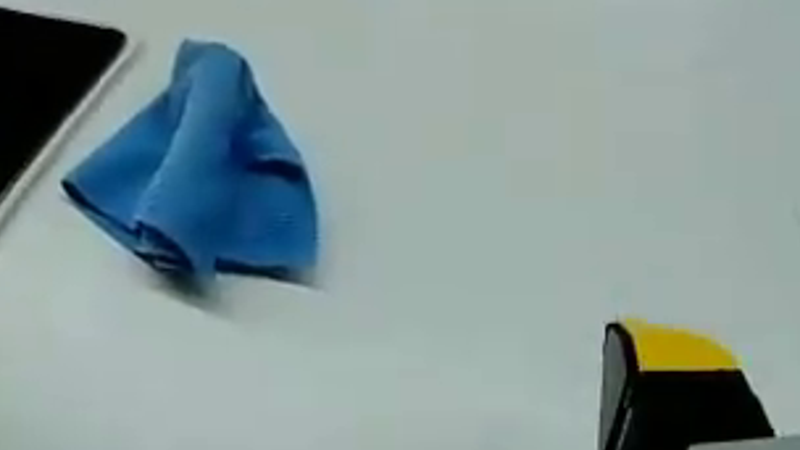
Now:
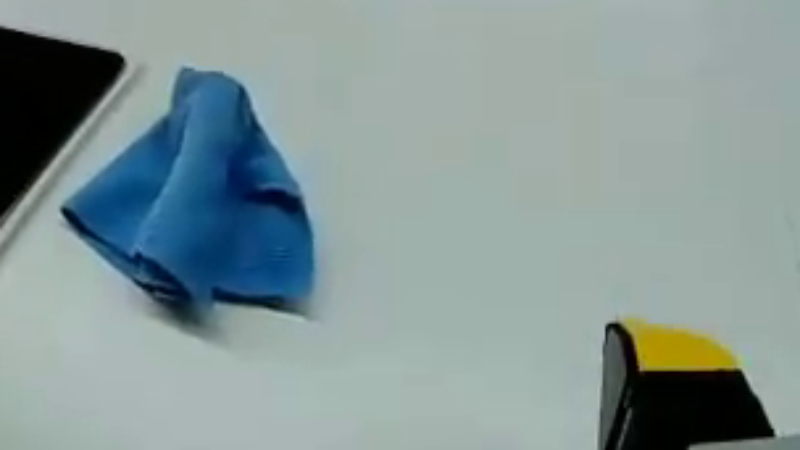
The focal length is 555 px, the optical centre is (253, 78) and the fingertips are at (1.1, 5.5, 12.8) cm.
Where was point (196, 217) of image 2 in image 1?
[198, 187]
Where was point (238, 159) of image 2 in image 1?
[239, 131]
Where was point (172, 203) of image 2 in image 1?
[173, 174]
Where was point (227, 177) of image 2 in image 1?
[229, 148]
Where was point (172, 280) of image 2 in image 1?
[174, 248]
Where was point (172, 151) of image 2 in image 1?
[172, 124]
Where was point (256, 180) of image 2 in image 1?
[258, 151]
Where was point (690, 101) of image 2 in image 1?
[690, 83]
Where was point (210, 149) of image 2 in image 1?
[212, 121]
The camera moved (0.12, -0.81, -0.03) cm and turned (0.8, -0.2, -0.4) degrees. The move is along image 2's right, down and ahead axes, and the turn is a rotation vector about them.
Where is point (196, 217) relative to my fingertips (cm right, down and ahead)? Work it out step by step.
Same point in image 1: (198, 187)
Lens distortion: too large to triangulate
Depth ≈ 19.2 cm
Right of the camera = (x − centre x) × depth ÷ focal length = (196 − 253) × 19.2 ÷ 555 = -2.0 cm
Down from the camera = (y − centre y) × depth ÷ focal length = (217 − 78) × 19.2 ÷ 555 = 4.8 cm
Offset = (right, down, depth) − fingertips = (-2.0, 4.8, 19.2) − (1.1, 5.5, 12.8) = (-3.1, -0.7, 6.4) cm
Would the fingertips close on that exact spot? no
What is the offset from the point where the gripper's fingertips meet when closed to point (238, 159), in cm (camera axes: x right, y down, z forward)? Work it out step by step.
Same point in image 1: (239, 131)
Lens distortion: small
Without the rotation = (239, 131) rotated by (-0.8, 0.2, 0.4) degrees = (241, 139)
Parallax in y = 139 − 159 = -20 px
Pixels from centre = 139 − 78 = 61 px
Depth = (focal length × move down − pixels from centre × move ahead) ÷ parallax = (555 × (-0.81) − 61 × (-0.03)) ÷ (-20) = (-449.55 − (-1.83)) ÷ (-20) = -447.72 ÷ (-20) = 22.4 cm
Right of the camera = (x − centre x) × depth ÷ focal length = (238 − 253) × 22.4 ÷ 555 = -0.6 cm
Down from the camera = (y − centre y) × depth ÷ focal length = (159 − 78) × 22.4 ÷ 555 = 3.3 cm
Offset = (right, down, depth) − fingertips = (-0.6, 3.3, 22.4) − (1.1, 5.5, 12.8) = (-1.7, -2.2, 9.6) cm
Would the fingertips close on that exact spot? no
